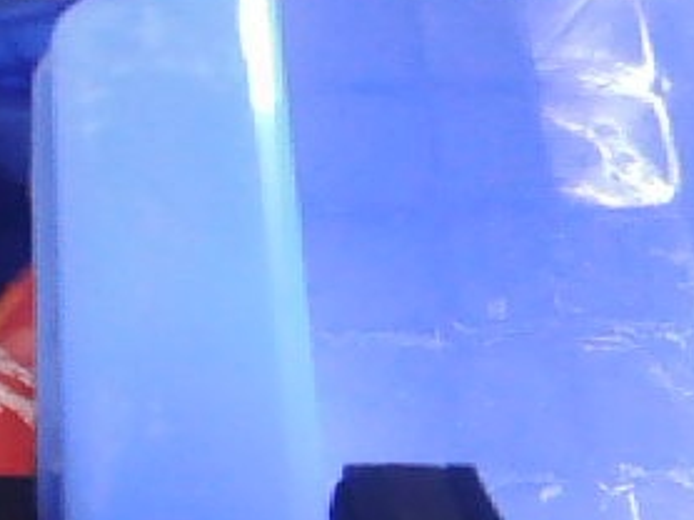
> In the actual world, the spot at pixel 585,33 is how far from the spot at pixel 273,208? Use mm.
234 millimetres.
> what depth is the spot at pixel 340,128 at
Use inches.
11.9 inches.
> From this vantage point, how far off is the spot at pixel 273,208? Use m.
0.101 metres.
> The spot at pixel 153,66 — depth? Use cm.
10.2 centimetres.
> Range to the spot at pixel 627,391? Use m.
0.300 metres.
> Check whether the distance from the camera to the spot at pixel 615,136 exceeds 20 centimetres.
Yep.
